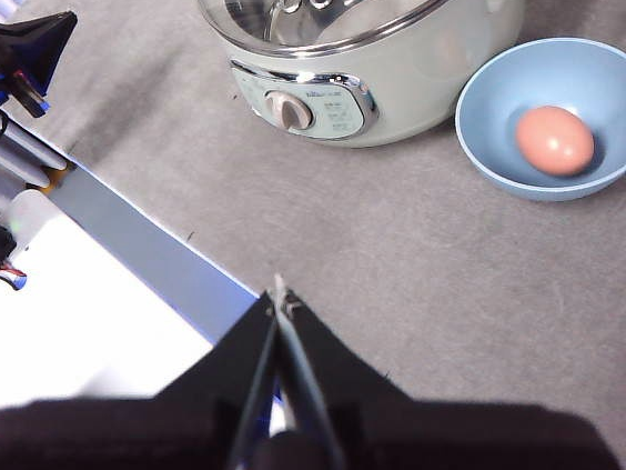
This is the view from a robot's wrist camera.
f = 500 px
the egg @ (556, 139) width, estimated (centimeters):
6
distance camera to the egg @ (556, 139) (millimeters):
341
